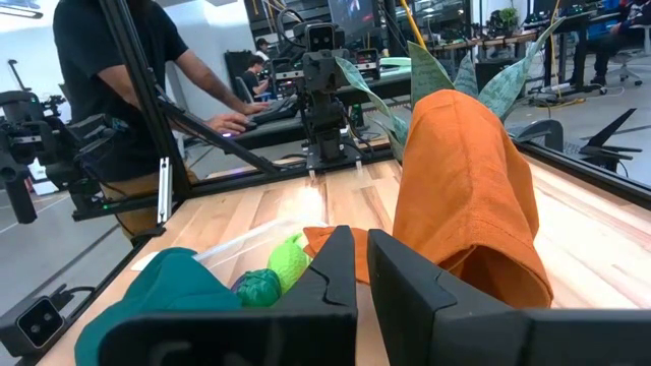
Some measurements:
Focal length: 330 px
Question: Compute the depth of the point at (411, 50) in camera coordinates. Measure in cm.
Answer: 25.4

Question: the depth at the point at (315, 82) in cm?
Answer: 54.6

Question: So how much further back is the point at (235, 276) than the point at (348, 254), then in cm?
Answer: 36.4

